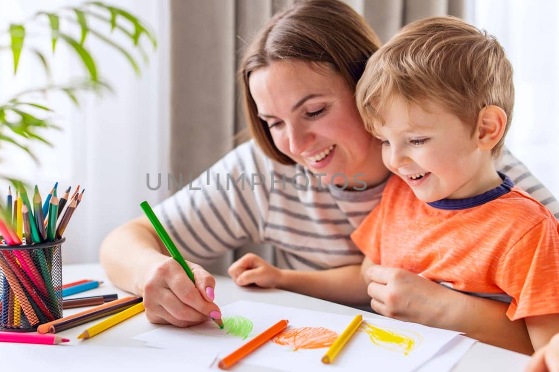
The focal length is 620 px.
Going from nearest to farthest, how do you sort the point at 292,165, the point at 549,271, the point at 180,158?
1. the point at 549,271
2. the point at 292,165
3. the point at 180,158

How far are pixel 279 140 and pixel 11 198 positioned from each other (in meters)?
0.49

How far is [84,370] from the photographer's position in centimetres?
66

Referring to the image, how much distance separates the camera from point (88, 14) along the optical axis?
20.3 inches

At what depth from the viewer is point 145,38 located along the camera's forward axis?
149cm

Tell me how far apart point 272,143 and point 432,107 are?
0.39 metres

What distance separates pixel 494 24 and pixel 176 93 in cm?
121

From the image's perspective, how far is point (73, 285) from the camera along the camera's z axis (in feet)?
3.34

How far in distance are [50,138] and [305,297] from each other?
2.50ft

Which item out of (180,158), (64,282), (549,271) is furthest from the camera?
(180,158)

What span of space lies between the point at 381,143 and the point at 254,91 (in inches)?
9.8

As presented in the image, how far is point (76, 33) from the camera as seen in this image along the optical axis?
1.39 meters

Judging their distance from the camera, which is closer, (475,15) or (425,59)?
(425,59)

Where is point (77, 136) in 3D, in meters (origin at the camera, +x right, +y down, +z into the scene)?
(-0.47, -0.12, 1.43)

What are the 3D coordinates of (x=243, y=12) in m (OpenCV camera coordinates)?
(-0.09, -0.45, 1.60)

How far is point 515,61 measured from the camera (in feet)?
7.24

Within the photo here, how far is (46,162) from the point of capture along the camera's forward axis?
142 cm

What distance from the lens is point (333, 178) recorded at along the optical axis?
1155mm

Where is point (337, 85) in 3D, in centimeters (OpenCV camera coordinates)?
(10, -17, 107)

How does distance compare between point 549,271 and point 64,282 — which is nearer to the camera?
point 549,271

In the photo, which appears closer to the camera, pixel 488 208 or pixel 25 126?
pixel 25 126

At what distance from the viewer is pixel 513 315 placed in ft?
2.73

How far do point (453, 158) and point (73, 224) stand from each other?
924 millimetres
